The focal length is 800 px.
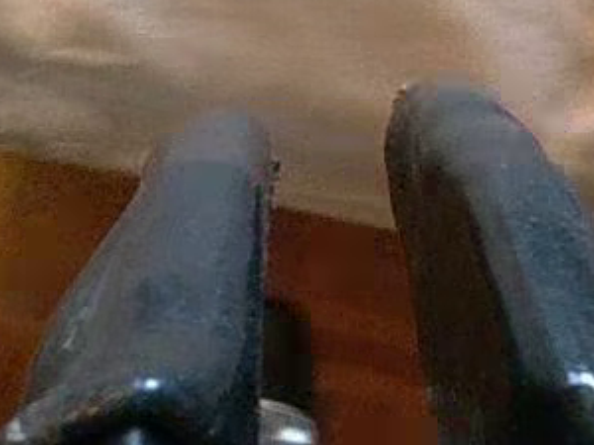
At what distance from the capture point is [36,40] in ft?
0.910

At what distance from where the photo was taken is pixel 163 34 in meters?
0.269

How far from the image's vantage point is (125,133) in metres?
0.335

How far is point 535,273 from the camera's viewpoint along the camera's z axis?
0.062 m

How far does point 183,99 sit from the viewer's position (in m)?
0.291

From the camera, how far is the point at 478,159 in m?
0.073

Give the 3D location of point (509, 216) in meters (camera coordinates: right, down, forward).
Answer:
(0.018, -0.001, 0.066)

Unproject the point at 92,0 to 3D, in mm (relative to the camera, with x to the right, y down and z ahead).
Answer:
(-70, -75, 265)

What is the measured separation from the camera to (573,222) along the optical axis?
6.6 cm

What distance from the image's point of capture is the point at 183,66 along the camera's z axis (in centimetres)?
27.6

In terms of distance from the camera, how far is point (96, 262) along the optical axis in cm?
6.8

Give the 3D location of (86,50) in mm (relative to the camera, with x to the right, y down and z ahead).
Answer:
(-75, -61, 278)
